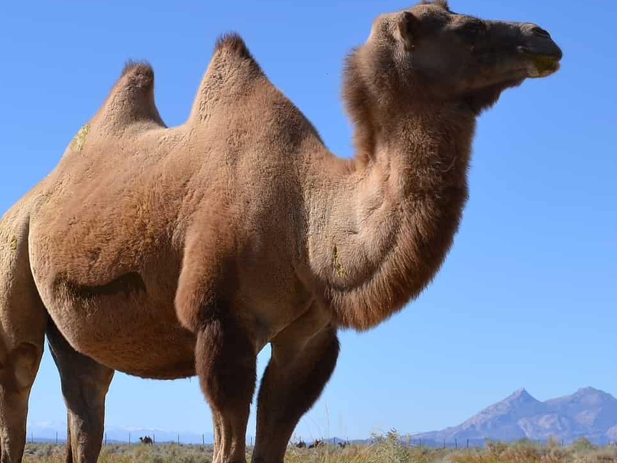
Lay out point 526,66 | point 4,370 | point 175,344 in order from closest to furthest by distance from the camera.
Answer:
point 526,66 < point 175,344 < point 4,370

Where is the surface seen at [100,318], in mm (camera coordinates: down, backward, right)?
(544, -6870, -1302)

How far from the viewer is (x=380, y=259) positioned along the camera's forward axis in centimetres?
549

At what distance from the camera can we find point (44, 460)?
119ft

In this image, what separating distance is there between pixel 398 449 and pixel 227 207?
988 cm

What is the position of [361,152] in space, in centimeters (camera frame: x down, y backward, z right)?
(-43, -604, 28)

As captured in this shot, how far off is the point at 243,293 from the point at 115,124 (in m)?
2.51

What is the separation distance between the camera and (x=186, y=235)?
625cm

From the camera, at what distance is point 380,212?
5.60 metres

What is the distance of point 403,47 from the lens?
5792 mm

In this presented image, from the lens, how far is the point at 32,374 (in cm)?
829

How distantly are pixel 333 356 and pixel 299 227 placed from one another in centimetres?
92

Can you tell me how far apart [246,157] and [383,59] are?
99 centimetres

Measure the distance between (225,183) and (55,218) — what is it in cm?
176

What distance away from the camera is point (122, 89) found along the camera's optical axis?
8.25 meters

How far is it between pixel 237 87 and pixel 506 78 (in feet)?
6.19

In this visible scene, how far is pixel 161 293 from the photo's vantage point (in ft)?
21.2

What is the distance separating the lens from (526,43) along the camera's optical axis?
566 centimetres

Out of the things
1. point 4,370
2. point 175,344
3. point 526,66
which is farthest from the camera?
point 4,370

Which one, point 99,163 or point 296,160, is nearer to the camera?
point 296,160

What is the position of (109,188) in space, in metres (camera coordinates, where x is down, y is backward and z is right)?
(-0.28, -7.02, -1.27)

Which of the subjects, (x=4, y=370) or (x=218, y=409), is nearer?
(x=218, y=409)

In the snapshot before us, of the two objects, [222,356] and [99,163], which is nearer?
[222,356]
